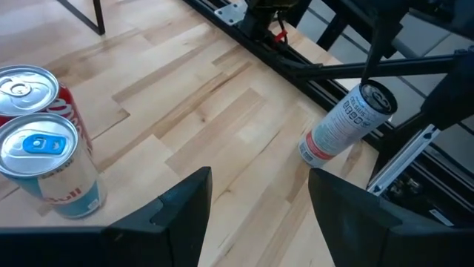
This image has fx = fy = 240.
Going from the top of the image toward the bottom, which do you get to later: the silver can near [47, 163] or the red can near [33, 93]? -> the silver can
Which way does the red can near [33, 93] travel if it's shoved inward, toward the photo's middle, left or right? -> right
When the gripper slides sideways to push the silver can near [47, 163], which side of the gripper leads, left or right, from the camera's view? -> left
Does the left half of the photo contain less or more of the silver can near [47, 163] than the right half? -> more
